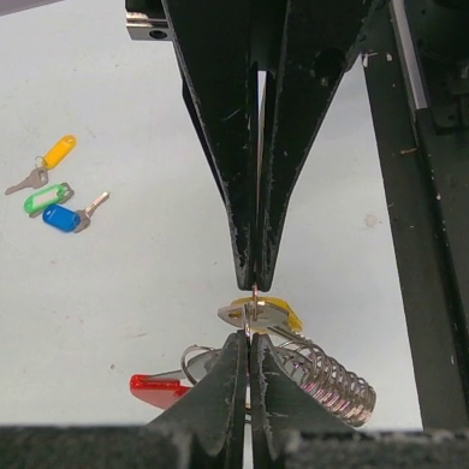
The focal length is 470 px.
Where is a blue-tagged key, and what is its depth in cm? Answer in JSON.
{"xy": [61, 218], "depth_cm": 47.9}
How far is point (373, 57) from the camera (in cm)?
48.9
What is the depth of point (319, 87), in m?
0.118
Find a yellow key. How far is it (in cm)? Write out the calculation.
Pixel: (64, 146)
Opposite edges: (44, 166), (73, 137)
Size in pixels = sqrt((73 - 44)^2 + (166 - 137)^2) = 41 px
Real size: about 4.7 cm
Distance = focal length * real size / size in pixels = 470 * 4.7 / 41 = 53.9 cm
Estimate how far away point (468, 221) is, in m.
0.386
